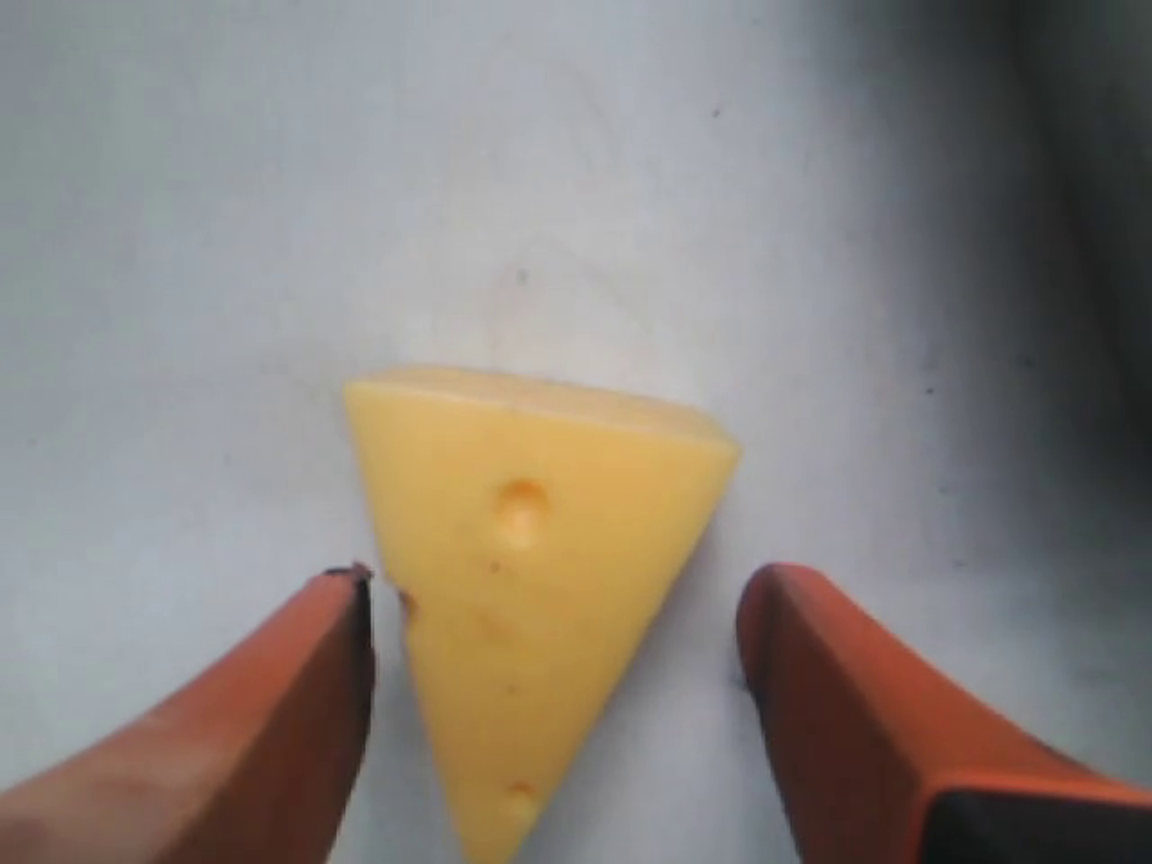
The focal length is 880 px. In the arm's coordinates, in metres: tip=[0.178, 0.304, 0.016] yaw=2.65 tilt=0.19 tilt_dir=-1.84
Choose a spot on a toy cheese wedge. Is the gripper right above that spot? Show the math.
Toy cheese wedge: at (531, 576)
Going straight down, the gripper lands at: (569, 630)
Offset right in the picture ≈ -0.004 m
Offset up in the picture ≈ 0.010 m
Picture right, in the arm's axes = (cos(yaw), sin(yaw)) = (cos(2.65), sin(2.65)) = (-0.882, 0.472)
Picture up, in the arm's axes = (-sin(yaw), cos(yaw)) = (-0.472, -0.882)
Move = offset right · picture right + offset up · picture up = -0.004 · (-0.882, 0.472) + 0.010 · (-0.472, -0.882) = (-0.001, -0.011) m
Target = tip + move = (0.178, 0.304) + (-0.001, -0.011) = (0.177, 0.293) m
Distance to move = √((-0.001)² + (-0.011)²) = 0.011 m
Lined up (within 0.02 m)? 0.011 < 0.02, so yes
